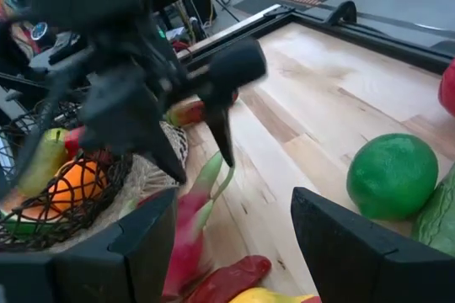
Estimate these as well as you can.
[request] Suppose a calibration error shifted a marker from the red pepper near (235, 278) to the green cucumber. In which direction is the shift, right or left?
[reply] Right
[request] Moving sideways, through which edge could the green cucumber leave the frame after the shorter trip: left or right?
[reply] Right
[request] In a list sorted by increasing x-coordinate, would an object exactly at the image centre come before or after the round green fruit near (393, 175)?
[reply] Before
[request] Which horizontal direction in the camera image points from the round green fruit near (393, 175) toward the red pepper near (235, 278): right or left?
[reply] Left
